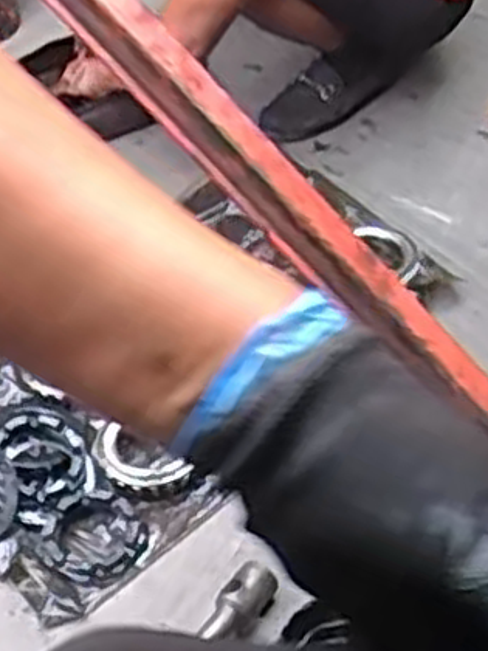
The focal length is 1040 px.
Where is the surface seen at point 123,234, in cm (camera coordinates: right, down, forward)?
(-3.4, -2.5, 30.4)

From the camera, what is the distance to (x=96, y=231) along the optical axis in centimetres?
30.4

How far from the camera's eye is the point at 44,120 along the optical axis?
1.051ft

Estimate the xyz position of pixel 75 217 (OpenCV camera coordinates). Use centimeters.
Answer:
(-4.7, -2.9, 30.5)

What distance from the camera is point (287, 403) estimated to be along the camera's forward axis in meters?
0.29

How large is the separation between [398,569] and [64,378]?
0.386 ft

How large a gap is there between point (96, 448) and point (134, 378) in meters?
1.03

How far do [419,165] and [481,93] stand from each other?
0.20m

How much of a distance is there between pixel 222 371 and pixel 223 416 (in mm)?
14

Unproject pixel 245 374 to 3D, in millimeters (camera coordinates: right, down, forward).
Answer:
(1, 14, 297)

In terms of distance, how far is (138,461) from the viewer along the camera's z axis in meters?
1.30

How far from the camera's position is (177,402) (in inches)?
12.13

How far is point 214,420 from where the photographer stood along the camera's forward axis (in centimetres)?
30.4

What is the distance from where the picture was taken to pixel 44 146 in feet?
1.03

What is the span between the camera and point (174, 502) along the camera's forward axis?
126.3 cm

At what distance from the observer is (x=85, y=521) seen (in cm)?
125.7

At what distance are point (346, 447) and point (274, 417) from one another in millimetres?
24
